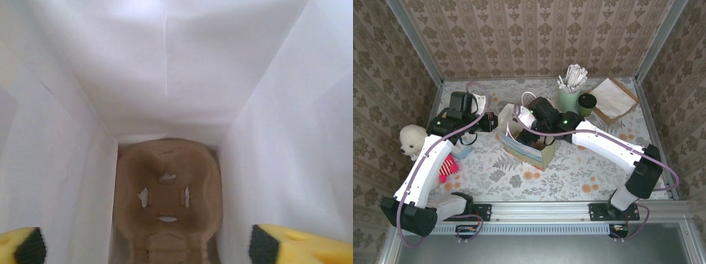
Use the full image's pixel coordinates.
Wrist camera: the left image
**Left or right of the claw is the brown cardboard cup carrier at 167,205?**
right

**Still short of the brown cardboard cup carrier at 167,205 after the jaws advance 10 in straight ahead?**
no

